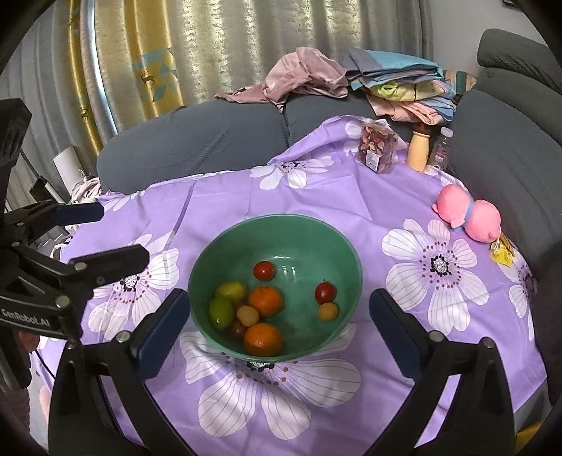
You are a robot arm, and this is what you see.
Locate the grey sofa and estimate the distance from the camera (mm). (197, 140), 597 mm
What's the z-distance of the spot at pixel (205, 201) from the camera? 498 mm
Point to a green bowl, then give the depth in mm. (224, 245), 302 mm
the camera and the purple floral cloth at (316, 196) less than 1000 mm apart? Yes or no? yes
